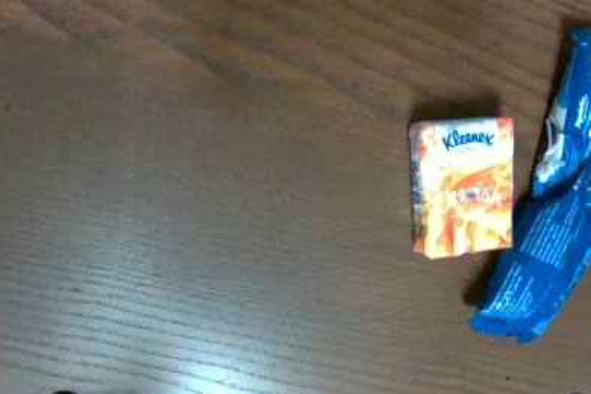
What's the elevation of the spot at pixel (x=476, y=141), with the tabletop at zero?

Around 3.2 centimetres

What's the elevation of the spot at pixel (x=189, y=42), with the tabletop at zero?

Around 0.0 centimetres

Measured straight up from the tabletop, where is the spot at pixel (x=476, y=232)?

Around 3.0 centimetres

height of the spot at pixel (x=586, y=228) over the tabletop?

Around 3.3 centimetres

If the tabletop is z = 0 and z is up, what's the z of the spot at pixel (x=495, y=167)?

Around 3.1 centimetres

